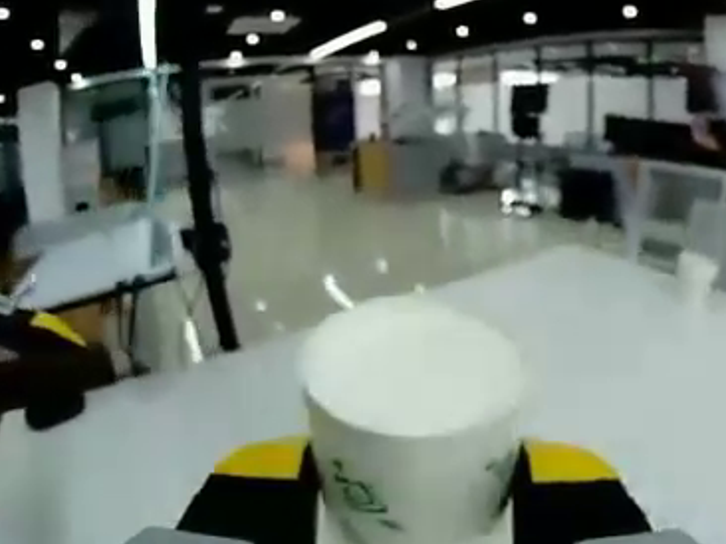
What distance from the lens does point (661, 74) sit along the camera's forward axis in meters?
3.798

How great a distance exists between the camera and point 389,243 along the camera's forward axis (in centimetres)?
386.4

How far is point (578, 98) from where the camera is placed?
465.1 centimetres

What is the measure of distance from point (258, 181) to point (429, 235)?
2983 millimetres

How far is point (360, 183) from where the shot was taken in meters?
5.557

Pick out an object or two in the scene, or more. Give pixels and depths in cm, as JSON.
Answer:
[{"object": "white paper cup", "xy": [411, 441], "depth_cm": 7.4}]

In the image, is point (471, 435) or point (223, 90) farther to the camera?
point (223, 90)

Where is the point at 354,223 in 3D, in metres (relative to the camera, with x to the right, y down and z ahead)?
(-0.097, -0.518, 4.472)

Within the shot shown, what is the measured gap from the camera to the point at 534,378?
1.550 feet

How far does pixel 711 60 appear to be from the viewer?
293.4cm

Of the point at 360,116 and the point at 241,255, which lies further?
the point at 360,116

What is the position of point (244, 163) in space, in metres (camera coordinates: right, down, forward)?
(-1.709, -1.522, 5.711)

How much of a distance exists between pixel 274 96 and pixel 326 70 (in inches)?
32.46

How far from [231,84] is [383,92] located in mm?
2251

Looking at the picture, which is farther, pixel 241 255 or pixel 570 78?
pixel 570 78

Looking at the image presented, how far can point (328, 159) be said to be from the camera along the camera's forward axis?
5916mm

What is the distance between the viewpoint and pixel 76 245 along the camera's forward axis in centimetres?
64.7

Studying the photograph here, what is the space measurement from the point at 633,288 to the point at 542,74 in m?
5.324
